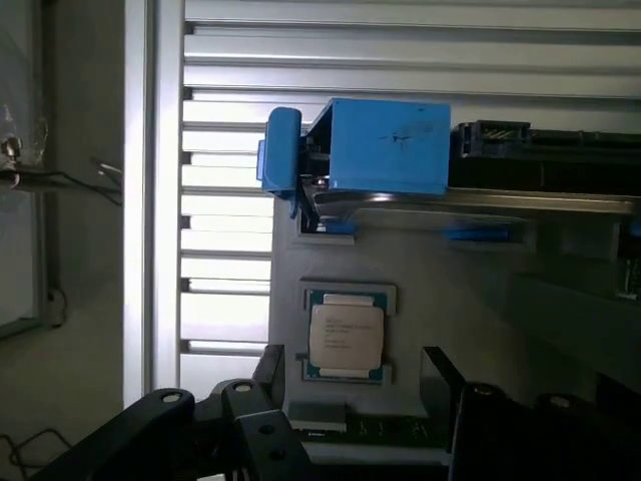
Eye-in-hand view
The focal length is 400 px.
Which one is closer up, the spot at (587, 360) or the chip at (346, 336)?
the spot at (587, 360)
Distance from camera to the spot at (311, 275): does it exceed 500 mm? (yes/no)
no
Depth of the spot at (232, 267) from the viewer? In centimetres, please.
roughly 24.9 cm
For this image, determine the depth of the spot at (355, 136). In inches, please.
roughly 3.4 in
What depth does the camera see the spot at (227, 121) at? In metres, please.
roughly 0.246 m
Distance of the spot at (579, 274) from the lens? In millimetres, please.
roughly 235 mm
